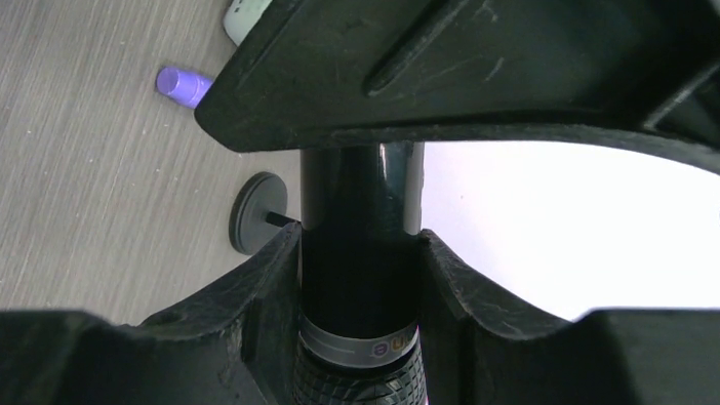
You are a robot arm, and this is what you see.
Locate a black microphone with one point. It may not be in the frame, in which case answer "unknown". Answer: (x=354, y=195)
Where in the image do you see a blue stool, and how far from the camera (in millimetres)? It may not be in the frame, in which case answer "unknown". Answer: unknown
